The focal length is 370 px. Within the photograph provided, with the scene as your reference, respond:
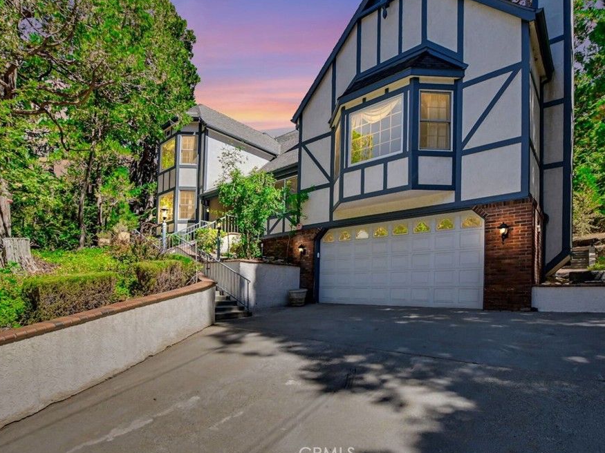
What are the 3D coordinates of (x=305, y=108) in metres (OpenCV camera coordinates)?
(0.09, -4.42, 13.66)

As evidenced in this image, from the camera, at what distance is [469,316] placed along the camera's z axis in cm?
772

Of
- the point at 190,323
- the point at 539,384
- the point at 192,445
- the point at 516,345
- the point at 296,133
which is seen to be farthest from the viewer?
the point at 296,133

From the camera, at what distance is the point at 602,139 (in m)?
13.9

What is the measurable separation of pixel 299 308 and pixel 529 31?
9110 millimetres

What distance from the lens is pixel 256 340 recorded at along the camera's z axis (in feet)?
21.6

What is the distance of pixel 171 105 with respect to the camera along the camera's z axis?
40.6 feet

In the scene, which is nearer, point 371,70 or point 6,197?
point 6,197

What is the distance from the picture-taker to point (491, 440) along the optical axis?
3.22 m

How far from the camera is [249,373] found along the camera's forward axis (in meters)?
5.04

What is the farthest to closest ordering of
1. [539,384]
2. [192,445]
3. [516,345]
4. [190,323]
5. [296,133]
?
[296,133], [190,323], [516,345], [539,384], [192,445]

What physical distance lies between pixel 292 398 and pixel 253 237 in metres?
8.80

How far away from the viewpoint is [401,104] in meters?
9.83

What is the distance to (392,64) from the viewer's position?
1085 centimetres

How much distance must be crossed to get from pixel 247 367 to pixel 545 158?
9.70 meters

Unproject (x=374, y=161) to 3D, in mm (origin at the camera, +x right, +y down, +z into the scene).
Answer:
(1974, -1803, 10190)

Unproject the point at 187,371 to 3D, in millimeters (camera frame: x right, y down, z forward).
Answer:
(-1685, 2119, 5254)

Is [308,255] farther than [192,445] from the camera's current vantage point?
Yes

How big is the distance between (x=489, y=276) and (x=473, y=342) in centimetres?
361

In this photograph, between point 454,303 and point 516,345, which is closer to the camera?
point 516,345

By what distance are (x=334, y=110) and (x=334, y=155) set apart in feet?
4.61

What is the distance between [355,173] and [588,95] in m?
9.84

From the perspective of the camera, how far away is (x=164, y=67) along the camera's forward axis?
1103 cm
